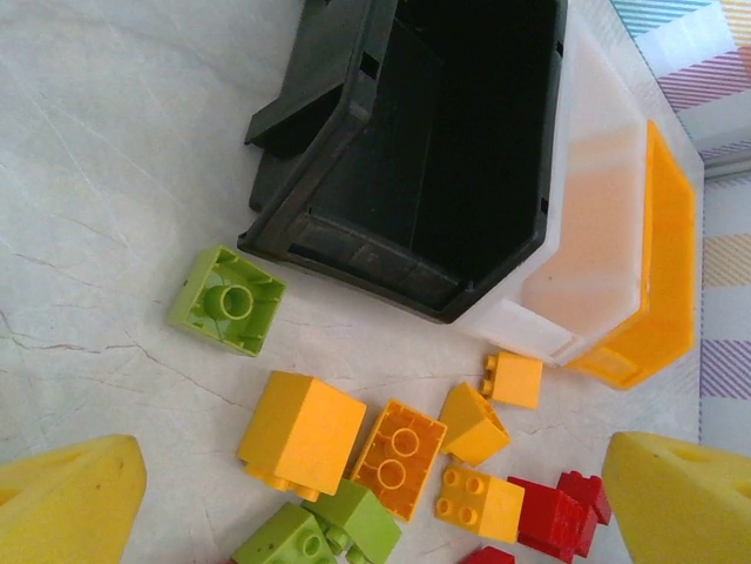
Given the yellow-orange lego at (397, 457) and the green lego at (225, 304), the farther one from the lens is the yellow-orange lego.
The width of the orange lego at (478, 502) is 3.0 cm.
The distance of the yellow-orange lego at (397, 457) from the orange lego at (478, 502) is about 6.6 cm.
